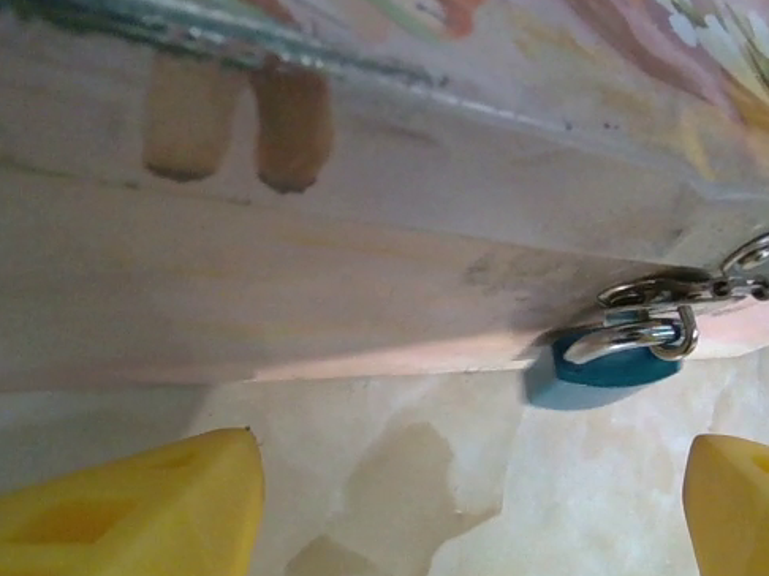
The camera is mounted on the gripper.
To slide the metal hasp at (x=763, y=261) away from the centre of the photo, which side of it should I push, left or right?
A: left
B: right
A
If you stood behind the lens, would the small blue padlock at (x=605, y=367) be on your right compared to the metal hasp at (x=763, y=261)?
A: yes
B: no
B
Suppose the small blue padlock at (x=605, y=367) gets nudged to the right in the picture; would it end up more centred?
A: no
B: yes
A
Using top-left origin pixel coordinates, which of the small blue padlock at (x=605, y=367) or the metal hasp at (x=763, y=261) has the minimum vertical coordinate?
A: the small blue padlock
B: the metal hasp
B
